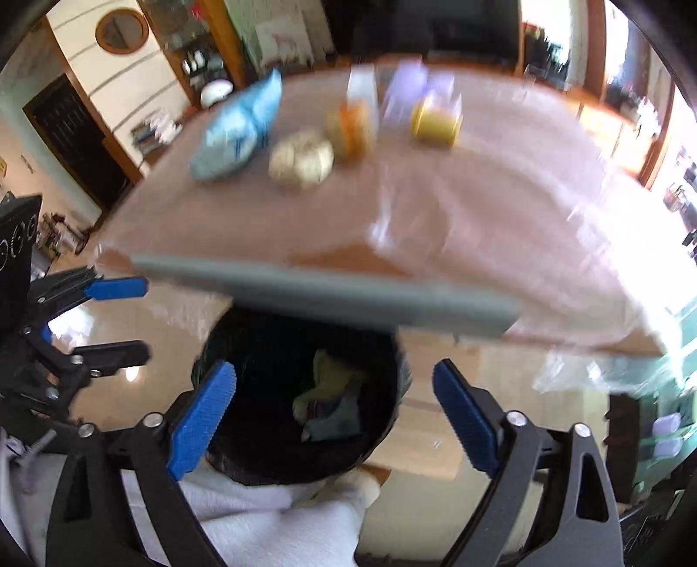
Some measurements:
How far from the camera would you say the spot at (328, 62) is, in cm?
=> approx. 138.7 cm
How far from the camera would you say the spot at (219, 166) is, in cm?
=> approx. 23.8 cm
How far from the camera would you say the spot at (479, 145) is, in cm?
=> approx. 20.2 cm
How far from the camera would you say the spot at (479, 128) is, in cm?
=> approx. 21.7 cm
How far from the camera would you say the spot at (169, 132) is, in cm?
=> approx. 130.1 cm
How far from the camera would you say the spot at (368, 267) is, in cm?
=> approx. 16.1 cm
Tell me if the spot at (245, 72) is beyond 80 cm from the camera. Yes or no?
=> yes
